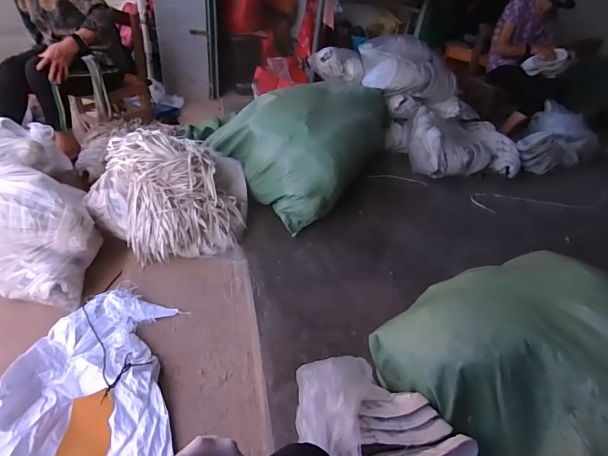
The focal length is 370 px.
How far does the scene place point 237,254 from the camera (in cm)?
135.8

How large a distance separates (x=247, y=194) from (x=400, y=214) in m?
0.71

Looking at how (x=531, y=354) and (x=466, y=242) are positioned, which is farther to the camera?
(x=466, y=242)

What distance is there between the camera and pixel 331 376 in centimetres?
83.9

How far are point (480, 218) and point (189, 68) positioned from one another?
2.06m

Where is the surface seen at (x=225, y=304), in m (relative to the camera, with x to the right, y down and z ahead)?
(-0.255, 0.248, 1.189)

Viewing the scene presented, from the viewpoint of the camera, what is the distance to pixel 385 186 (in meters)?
1.76

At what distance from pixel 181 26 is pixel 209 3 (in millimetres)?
226

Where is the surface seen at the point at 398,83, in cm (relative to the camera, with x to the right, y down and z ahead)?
(51.3, -78.4, 199.0)

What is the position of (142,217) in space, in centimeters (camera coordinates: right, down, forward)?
(-53.7, -3.4, 122.3)

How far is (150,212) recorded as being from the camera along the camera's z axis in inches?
48.34

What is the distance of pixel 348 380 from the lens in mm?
857

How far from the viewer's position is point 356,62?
7.580 ft

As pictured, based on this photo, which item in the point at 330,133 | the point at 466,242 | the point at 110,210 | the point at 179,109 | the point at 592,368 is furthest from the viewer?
the point at 179,109

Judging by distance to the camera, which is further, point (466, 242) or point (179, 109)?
point (179, 109)

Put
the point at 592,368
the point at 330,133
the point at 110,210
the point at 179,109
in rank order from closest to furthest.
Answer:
the point at 592,368 < the point at 110,210 < the point at 330,133 < the point at 179,109

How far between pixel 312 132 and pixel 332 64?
3.629 feet

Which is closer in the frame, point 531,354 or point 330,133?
point 531,354

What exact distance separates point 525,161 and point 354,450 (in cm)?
245.5

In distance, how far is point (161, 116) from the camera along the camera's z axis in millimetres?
2292

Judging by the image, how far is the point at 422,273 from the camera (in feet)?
4.94

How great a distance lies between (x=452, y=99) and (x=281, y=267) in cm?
159.8

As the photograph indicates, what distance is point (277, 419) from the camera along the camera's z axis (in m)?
0.91
